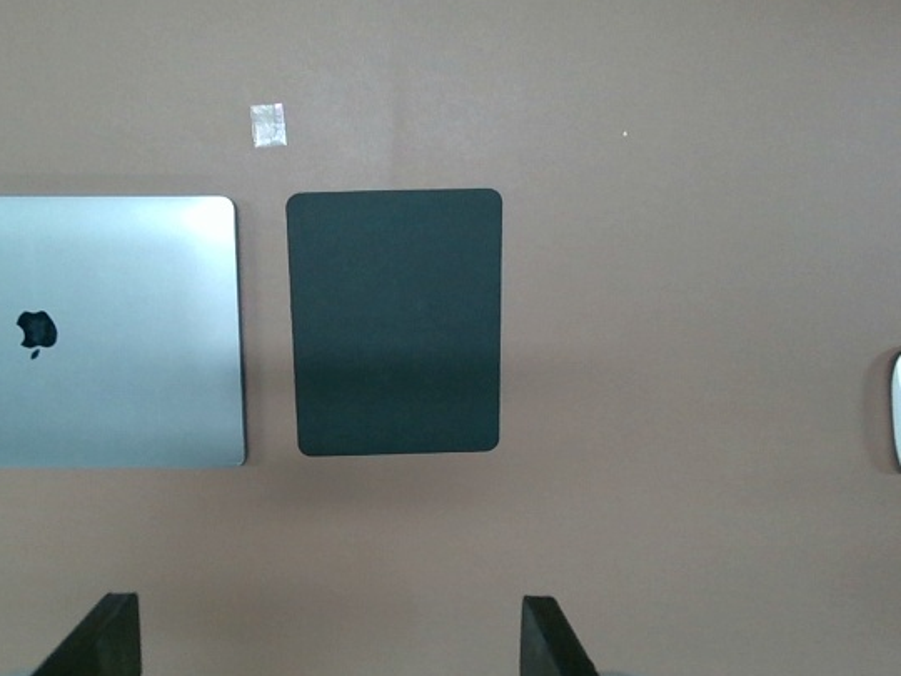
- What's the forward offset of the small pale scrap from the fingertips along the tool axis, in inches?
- approx. 13 in
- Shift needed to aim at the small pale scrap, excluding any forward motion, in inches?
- left: 3 in, up: 9 in
